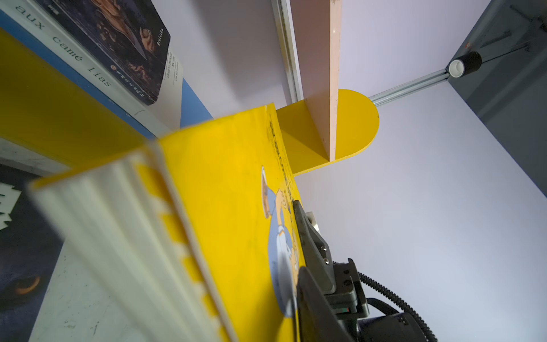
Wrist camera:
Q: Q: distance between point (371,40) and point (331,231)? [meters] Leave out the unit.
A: 0.550
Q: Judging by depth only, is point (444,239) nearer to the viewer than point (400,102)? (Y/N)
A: Y
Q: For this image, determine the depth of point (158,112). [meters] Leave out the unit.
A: 0.258
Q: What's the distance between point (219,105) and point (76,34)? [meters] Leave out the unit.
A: 0.450
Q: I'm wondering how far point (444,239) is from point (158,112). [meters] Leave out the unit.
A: 0.774
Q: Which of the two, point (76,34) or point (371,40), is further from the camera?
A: point (371,40)
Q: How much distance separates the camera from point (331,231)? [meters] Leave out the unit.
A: 0.643
